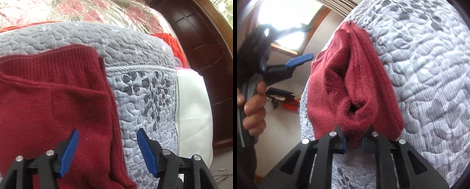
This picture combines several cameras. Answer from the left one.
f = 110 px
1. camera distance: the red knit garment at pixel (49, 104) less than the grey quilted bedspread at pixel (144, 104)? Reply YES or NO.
YES.
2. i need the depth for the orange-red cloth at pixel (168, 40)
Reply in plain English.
Relative to the camera, the orange-red cloth at pixel (168, 40) sits at a depth of 0.68 meters.
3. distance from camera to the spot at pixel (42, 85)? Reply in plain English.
From the viewpoint of this photo, the spot at pixel (42, 85) is 0.15 meters away.
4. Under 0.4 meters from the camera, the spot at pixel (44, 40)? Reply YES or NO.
YES.
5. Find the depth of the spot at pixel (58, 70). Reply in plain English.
Looking through the camera, the spot at pixel (58, 70) is about 0.17 meters away.
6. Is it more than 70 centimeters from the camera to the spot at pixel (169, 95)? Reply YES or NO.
NO.
